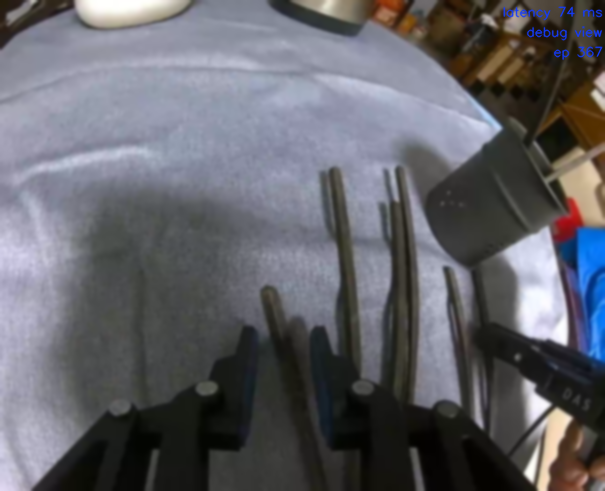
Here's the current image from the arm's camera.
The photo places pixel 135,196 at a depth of 10.9 centimeters.
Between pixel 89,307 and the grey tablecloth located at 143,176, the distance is 6.3 centimeters.
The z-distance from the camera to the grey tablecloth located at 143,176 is 11.3 centimeters.
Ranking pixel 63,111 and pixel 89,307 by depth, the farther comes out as pixel 63,111.
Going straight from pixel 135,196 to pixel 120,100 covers 7.5 centimeters.
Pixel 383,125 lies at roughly 20.6 centimeters from the camera.
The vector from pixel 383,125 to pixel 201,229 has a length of 16.7 centimeters.
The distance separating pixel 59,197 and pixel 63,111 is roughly 6.6 centimeters.
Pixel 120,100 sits 12.6 centimeters from the camera.
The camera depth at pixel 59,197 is 9.4 centimeters.
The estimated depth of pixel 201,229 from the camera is 11.6 centimeters.
